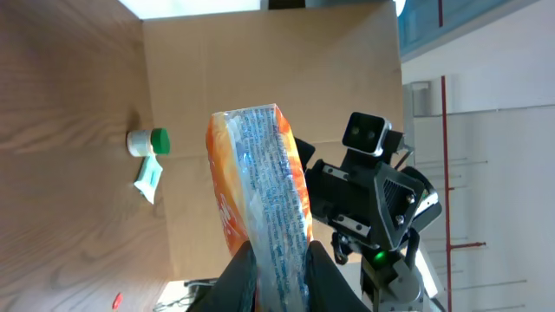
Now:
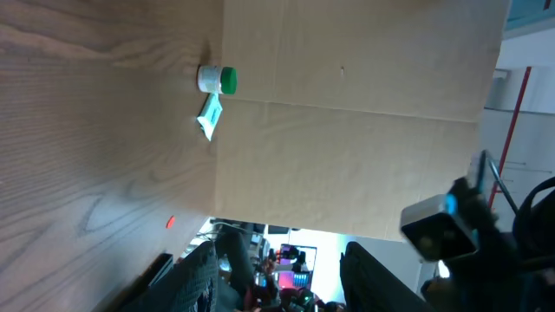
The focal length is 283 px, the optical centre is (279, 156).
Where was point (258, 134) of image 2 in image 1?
[204, 186]
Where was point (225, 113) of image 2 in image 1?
[166, 173]
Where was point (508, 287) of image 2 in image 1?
moved
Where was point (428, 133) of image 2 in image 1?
hidden
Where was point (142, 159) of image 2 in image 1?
[69, 241]
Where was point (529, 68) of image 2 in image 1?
[443, 77]
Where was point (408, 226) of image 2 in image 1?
moved
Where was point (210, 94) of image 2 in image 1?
[145, 157]
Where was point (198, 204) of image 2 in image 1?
[151, 273]
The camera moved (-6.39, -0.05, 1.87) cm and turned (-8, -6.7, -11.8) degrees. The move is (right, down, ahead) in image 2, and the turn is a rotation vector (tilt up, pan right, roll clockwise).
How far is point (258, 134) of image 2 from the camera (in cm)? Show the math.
Match in image 1: (204, 186)
Lens distortion: small
Without the rotation = (204, 186) rotated by (8, 6.7, 11.8) degrees = (238, 134)
Parallax in x = 238 - 258 = -20 px
Pixels from centre = 238 - 279 = -41 px
Depth = (focal length * move right - pixels from centre * move ahead) / parallax = (283 * (-6.39) - (-41) * 1.87) / (-20) = (-1808.37 - (-76.67)) / (-20) = -1731.7 / (-20) = 86.6 cm
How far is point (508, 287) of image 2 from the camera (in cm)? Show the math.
Match in image 1: it moved, so can't triangulate
Depth by eye ≈ 18.9 cm
